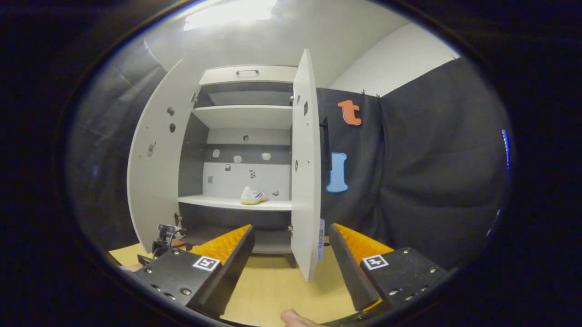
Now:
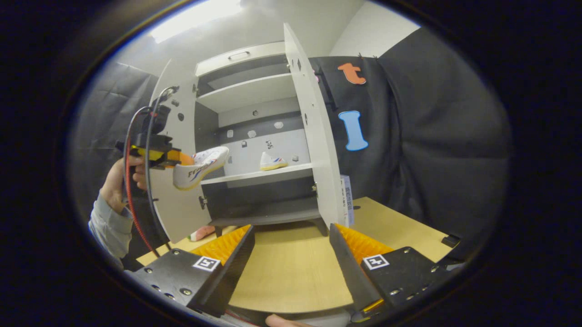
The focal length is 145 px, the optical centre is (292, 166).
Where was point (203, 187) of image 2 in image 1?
[179, 204]
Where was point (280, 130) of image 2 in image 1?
[267, 162]
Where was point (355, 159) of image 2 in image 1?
[332, 199]
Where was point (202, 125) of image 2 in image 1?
[191, 138]
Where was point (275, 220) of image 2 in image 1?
hidden
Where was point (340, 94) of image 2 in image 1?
[334, 132]
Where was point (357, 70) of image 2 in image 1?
[356, 109]
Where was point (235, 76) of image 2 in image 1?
[237, 95]
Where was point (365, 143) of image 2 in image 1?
[346, 186]
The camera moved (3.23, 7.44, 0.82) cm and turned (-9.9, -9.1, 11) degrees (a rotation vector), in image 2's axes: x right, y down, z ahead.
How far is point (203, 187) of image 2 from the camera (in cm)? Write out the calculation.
Same point in image 1: (179, 204)
Lens distortion: too large to triangulate
Depth by eye ≈ 53.4 cm
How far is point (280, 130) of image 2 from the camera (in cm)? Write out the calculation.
Same point in image 1: (267, 162)
Lens distortion: too large to triangulate
Depth by eye ≈ 80.3 cm
